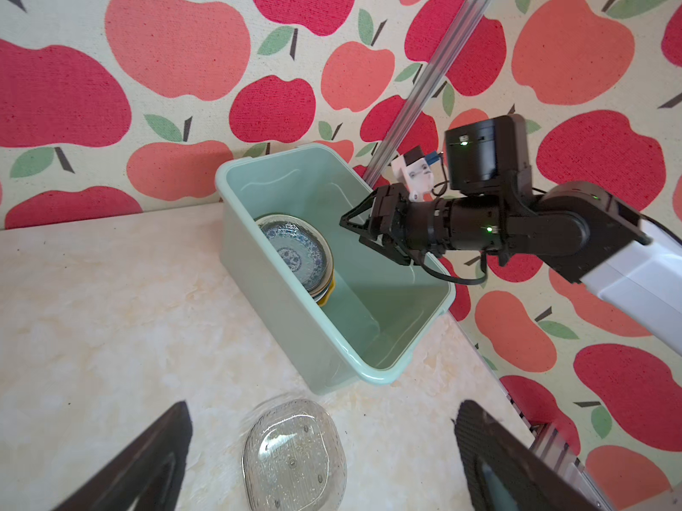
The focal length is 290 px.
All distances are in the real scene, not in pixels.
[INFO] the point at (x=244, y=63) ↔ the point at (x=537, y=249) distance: 18.8 inches
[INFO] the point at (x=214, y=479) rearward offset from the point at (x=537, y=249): 4.3 inches
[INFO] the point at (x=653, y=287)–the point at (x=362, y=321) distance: 17.0 inches
